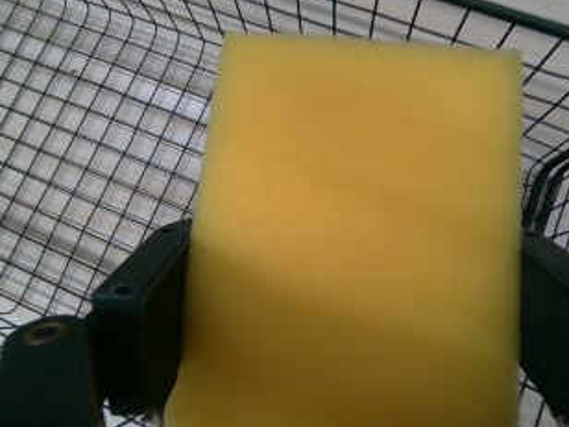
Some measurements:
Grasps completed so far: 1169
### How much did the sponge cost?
Can't tell from the photo

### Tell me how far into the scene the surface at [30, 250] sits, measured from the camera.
about 7.2 inches

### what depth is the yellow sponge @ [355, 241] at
about 3.2 inches

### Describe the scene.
A yellow, foam-like block is held between the dark jaws of a gripper, filling much of the view. Behind it is a dark wire mesh basket, with a pale surface visible through the gaps.

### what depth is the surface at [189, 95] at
about 7.4 inches

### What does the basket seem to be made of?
Dark metal wire

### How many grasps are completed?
1169 grasps have been completed so far.

